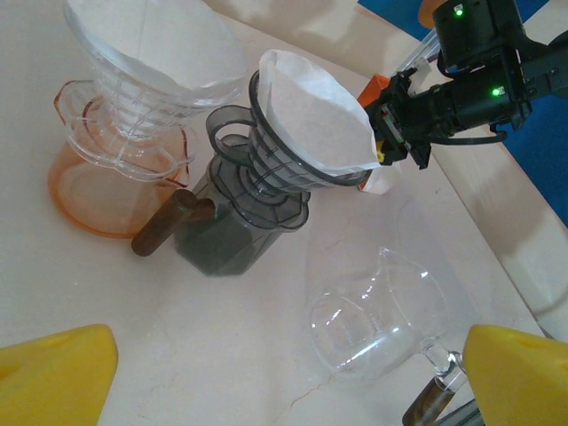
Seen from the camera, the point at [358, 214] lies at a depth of 52 centimetres.
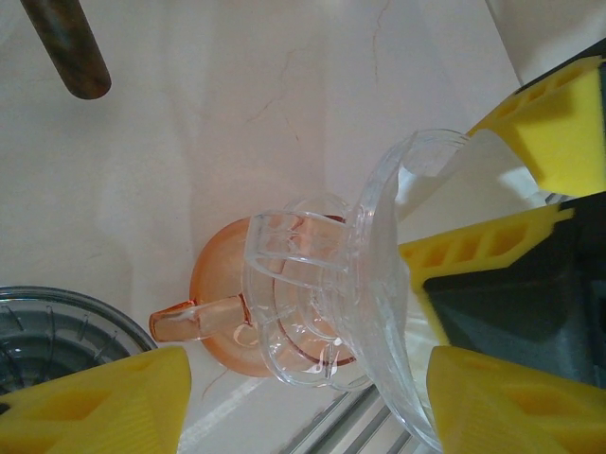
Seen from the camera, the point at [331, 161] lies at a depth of 32 centimetres.
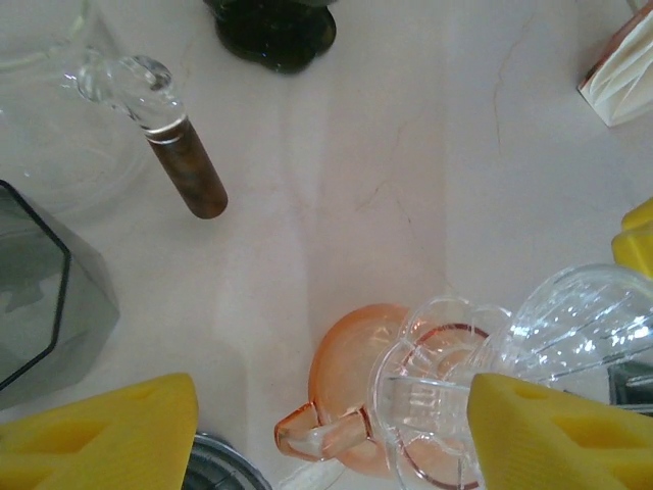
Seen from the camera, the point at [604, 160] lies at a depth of 41 centimetres.
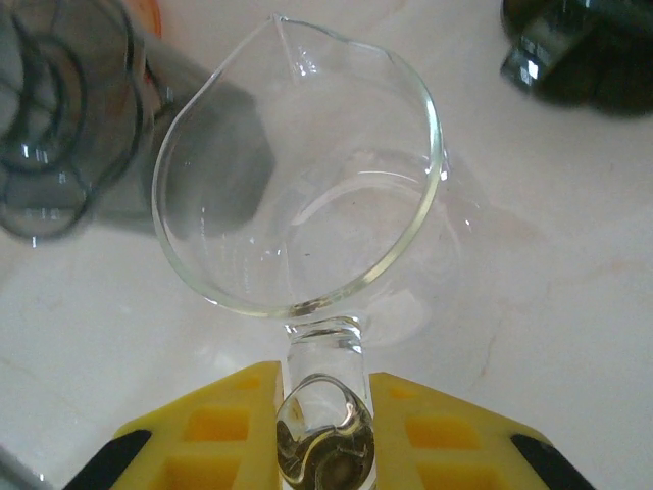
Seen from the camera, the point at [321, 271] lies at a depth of 21 centimetres.
